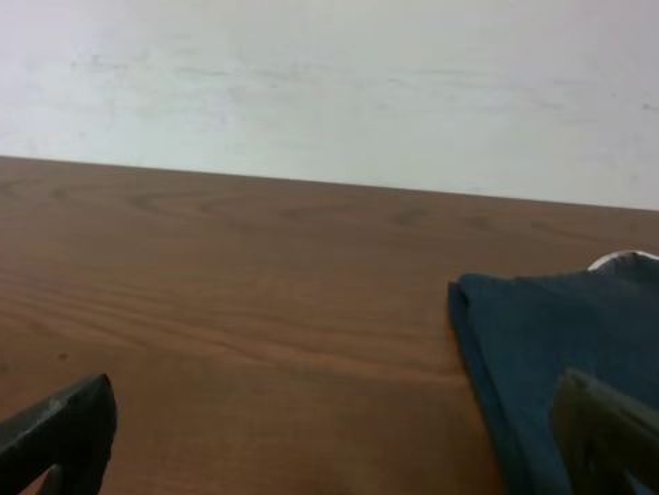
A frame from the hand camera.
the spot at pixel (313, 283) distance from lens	41.7 cm.
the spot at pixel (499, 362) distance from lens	30.7 cm.
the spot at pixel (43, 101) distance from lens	62.2 cm.
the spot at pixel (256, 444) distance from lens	27.2 cm.
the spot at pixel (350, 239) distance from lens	48.7 cm.
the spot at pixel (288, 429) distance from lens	28.2 cm.
